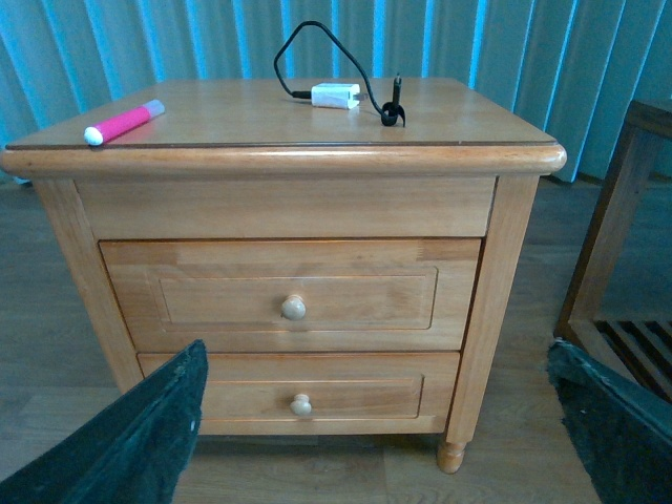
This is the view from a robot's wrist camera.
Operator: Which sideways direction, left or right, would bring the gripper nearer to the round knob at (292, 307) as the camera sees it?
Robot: left
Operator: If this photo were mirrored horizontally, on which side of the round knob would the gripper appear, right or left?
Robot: left
